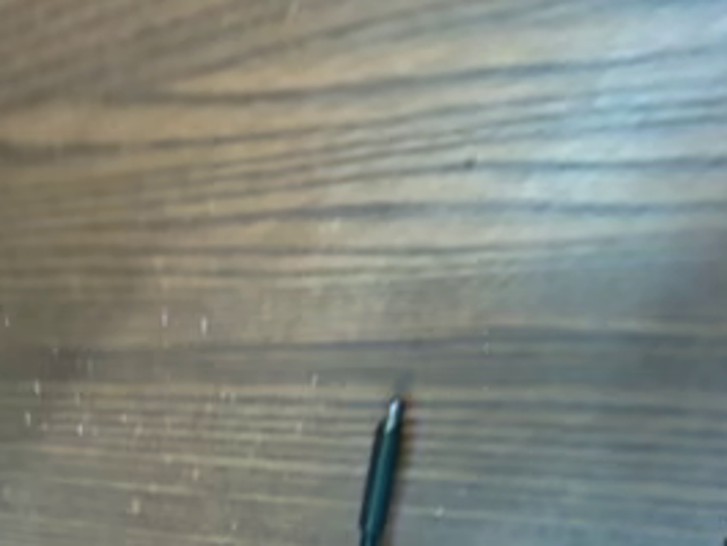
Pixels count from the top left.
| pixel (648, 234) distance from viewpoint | 20.5 cm. |
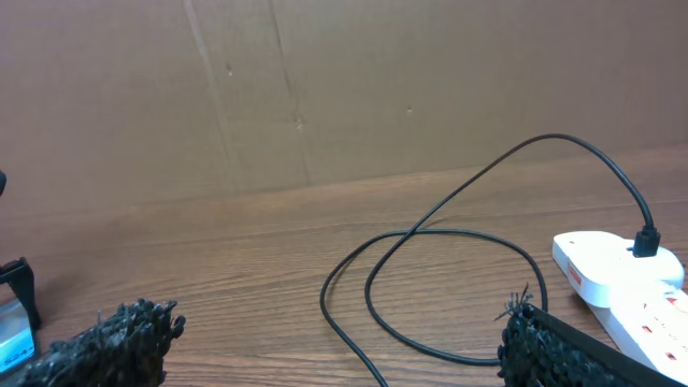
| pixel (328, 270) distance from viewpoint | 42.4 cm. |
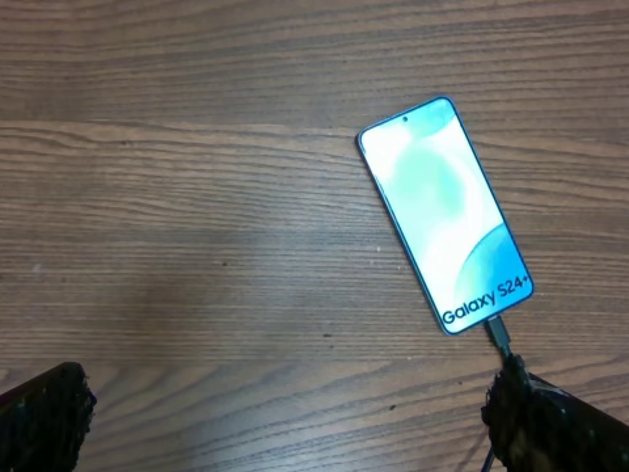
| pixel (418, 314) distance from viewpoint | 30.5 cm. |
